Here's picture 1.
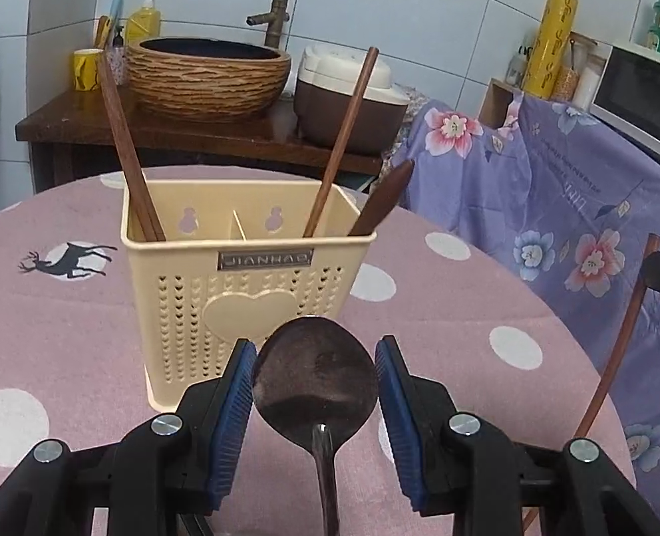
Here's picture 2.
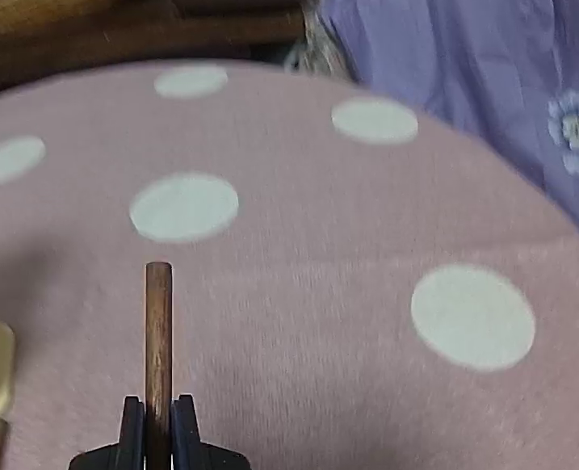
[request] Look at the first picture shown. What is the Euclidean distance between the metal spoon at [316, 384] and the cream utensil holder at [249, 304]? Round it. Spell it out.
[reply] thirteen centimetres
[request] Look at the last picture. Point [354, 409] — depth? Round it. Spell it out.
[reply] twenty-one centimetres
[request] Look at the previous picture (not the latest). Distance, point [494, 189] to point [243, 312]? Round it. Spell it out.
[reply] seventy-eight centimetres
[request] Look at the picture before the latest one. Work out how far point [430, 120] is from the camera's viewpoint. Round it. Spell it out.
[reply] eighty-five centimetres
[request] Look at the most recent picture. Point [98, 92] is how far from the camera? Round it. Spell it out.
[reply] forty-seven centimetres
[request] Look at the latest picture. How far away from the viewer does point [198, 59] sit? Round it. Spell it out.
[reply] sixty-nine centimetres
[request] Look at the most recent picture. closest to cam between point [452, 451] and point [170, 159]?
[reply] point [452, 451]
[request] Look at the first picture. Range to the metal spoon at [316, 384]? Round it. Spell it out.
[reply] eleven centimetres
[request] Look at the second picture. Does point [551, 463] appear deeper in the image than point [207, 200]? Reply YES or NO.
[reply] NO
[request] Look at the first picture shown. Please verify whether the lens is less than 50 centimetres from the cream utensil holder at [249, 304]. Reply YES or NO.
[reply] YES
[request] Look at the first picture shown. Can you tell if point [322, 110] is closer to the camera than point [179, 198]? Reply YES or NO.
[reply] NO
